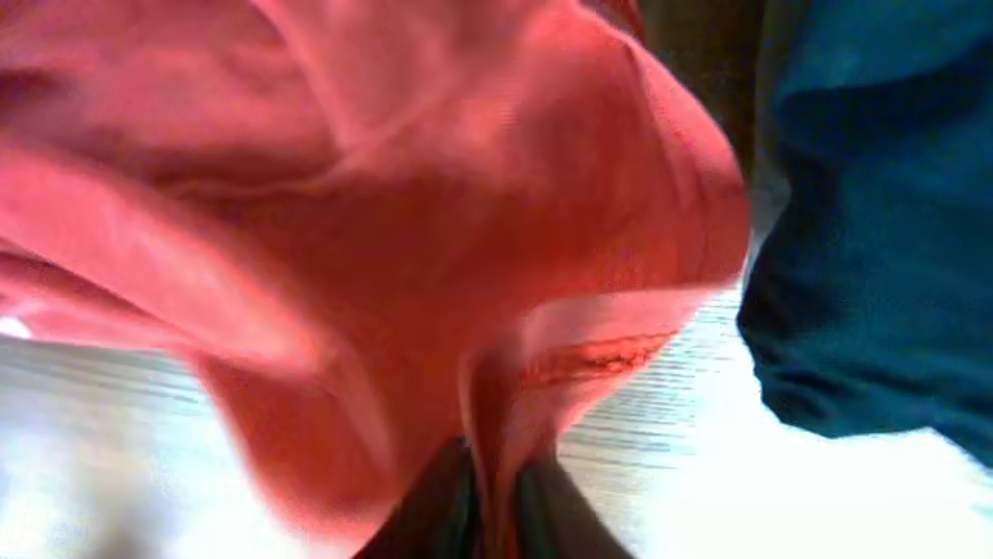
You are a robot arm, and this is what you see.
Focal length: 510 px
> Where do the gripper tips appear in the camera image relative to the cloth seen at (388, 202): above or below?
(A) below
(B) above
A
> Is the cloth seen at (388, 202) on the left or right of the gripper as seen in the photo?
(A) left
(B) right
A
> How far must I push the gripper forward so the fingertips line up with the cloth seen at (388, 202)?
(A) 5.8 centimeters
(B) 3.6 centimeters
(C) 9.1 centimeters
C
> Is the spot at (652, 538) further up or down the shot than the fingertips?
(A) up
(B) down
B
